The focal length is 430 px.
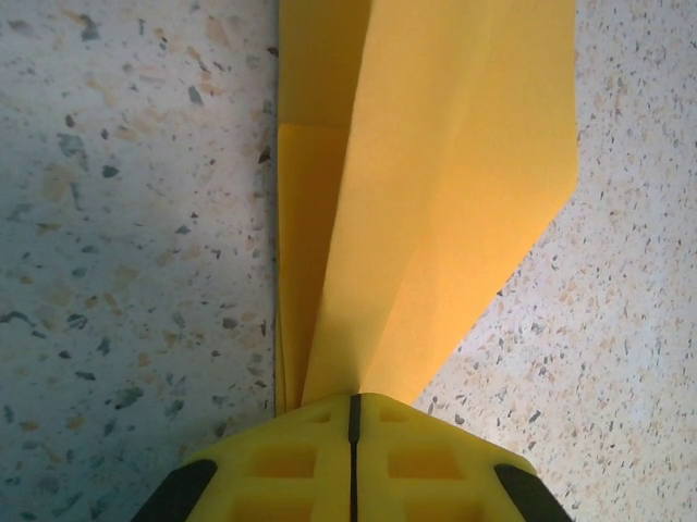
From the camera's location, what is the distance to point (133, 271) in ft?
0.230

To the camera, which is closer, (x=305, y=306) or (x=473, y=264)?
(x=305, y=306)

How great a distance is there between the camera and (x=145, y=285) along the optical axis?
0.071m

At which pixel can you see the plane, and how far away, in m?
(425, 196), 0.100 m

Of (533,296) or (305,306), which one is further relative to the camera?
(533,296)

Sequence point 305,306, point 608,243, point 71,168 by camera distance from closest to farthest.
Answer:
point 71,168, point 305,306, point 608,243

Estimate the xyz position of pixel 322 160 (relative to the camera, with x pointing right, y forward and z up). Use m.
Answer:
(-0.005, 0.083, 0.020)

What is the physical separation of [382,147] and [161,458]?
7.4 centimetres

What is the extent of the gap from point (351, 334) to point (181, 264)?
37 millimetres

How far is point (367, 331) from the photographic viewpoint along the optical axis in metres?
0.093

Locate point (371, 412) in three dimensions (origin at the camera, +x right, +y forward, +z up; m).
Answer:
(0.004, 0.078, -0.028)

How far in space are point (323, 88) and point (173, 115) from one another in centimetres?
2.8

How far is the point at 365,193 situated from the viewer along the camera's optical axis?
9.0cm

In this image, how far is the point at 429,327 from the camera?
104mm

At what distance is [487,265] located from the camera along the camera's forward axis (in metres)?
0.113

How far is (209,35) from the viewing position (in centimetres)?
7.3

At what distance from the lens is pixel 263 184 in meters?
0.080
